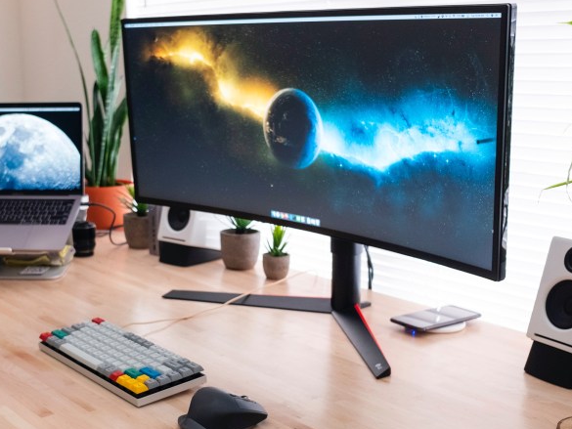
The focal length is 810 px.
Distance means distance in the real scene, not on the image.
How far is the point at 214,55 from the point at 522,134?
63cm

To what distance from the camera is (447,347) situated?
1421mm

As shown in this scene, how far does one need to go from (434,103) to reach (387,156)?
14cm

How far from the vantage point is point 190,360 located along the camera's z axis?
1346 millimetres

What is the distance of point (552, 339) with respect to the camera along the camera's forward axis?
1.25m

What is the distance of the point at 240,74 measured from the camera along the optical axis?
1579 mm

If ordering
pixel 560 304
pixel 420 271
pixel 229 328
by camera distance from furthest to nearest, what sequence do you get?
1. pixel 420 271
2. pixel 229 328
3. pixel 560 304

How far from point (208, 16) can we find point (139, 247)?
71 centimetres

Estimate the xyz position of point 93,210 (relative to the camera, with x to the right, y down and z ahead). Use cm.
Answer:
(-55, -1, 230)

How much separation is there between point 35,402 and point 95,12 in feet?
5.86

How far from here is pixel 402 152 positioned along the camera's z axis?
4.33 feet

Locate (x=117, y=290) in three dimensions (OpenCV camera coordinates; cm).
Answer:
(-36, 16, 174)

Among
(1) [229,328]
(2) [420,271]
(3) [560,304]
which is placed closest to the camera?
(3) [560,304]

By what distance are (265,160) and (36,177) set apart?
0.72 metres

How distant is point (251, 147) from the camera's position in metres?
1.60

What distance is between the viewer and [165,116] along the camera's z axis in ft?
5.70

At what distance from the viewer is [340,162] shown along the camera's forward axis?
4.70ft

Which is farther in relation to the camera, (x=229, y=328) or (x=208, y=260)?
(x=208, y=260)

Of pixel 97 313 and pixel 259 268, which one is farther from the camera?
pixel 259 268

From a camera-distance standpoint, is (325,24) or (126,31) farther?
(126,31)

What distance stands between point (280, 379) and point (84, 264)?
829mm

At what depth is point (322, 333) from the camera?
1.49 meters

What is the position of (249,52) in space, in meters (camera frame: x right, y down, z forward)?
(-0.07, -0.31, 1.55)
